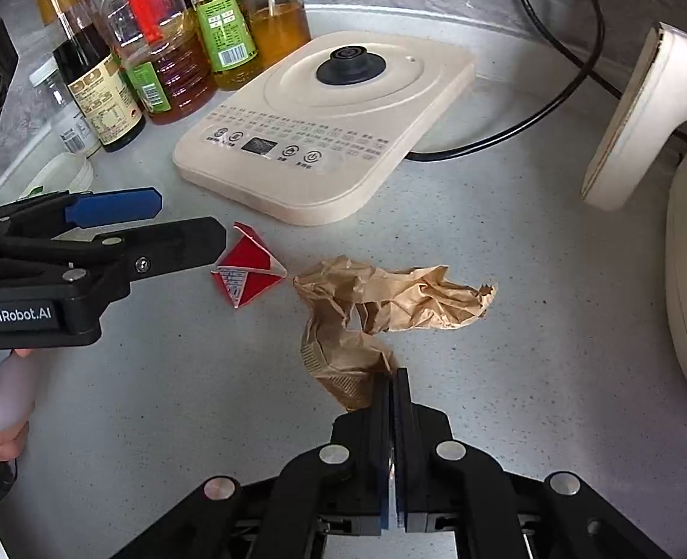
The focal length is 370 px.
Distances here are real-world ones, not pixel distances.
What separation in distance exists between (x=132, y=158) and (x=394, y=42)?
0.273 metres

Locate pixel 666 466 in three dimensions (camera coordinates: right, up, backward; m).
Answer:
(0.149, -0.089, -0.107)

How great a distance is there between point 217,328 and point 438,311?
0.122 metres

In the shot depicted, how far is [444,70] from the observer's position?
0.245 metres

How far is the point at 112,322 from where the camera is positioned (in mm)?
211

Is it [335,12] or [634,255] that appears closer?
[634,255]

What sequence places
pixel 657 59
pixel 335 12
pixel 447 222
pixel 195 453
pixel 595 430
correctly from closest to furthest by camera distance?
pixel 657 59, pixel 595 430, pixel 195 453, pixel 447 222, pixel 335 12

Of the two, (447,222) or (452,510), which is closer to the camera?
(452,510)

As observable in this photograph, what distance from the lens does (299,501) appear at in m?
0.062

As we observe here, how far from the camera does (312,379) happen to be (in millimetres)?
169

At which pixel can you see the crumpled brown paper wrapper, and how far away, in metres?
[385, 306], 0.129 metres

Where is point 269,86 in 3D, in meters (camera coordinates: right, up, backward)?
(-0.064, 0.159, -0.274)

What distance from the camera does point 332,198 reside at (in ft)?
0.614

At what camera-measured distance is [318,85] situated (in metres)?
0.260

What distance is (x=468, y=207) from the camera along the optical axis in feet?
0.672

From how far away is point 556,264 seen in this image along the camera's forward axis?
17.5cm

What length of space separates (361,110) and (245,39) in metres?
0.183

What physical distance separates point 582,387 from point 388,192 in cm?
15.6
